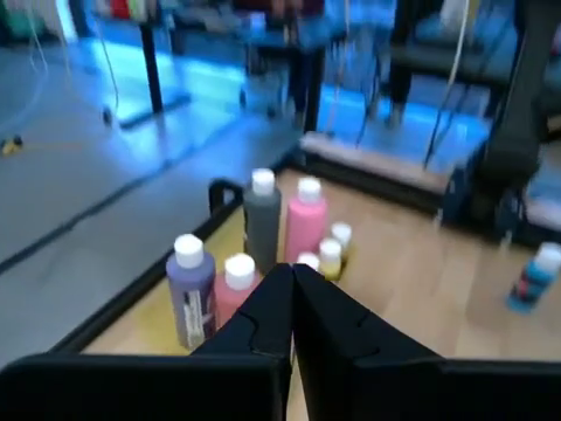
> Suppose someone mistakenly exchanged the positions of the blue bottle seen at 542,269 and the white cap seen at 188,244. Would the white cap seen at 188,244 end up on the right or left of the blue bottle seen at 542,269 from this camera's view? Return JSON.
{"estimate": "right"}
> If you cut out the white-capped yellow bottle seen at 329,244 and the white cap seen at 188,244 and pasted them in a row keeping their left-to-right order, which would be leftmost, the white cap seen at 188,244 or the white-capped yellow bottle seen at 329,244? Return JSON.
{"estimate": "the white cap"}
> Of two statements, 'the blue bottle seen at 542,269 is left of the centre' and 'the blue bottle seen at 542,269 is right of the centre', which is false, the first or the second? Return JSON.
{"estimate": "the first"}
